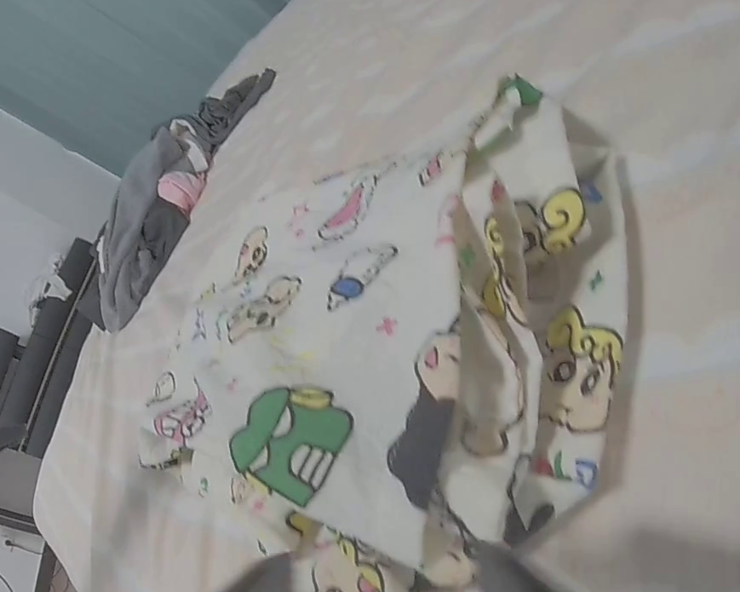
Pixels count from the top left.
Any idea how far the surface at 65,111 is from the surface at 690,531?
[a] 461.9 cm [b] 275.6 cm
[b] 275.6 cm
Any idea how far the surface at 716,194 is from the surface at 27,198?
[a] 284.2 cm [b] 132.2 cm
[a] 284.2 cm
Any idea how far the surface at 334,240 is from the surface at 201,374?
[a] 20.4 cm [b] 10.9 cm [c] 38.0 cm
[b] 10.9 cm
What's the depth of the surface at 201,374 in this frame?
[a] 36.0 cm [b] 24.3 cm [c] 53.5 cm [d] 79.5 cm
[b] 24.3 cm
